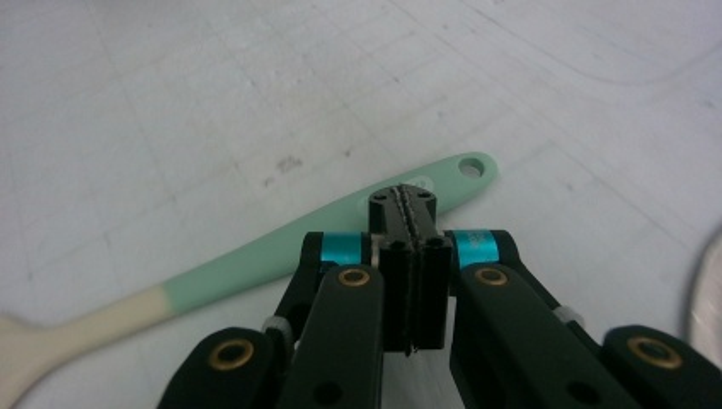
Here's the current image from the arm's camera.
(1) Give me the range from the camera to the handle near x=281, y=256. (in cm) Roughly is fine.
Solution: 10 centimetres, roughly.
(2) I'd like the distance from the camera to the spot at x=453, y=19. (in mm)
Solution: It's 165 millimetres away.
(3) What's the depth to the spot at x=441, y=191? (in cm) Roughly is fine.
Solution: Estimated at 11 centimetres.
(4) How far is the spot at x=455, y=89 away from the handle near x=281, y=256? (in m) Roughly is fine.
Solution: My estimate is 0.09 metres.
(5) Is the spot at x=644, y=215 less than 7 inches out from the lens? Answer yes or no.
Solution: yes
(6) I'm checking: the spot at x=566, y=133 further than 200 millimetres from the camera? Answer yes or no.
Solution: no
